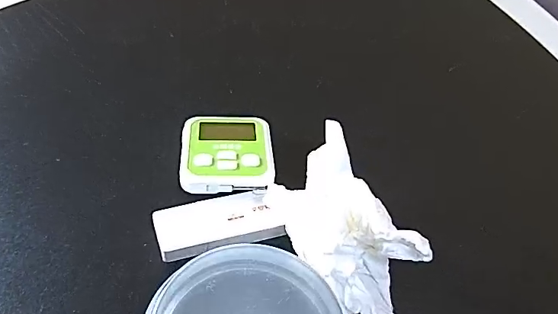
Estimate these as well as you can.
camera to the green timer distance pls
(in cm) Just the number.
20

With the gripper opened to 7 cm, will the green timer fit between the fingers? Yes or no?
yes

Say how far the crumpled white tissue located at [356, 235] is from the flat white box located at [215, 228]. (in cm) Just the number.
5

Estimate depth: the flat white box. (in cm) Just the number.
18

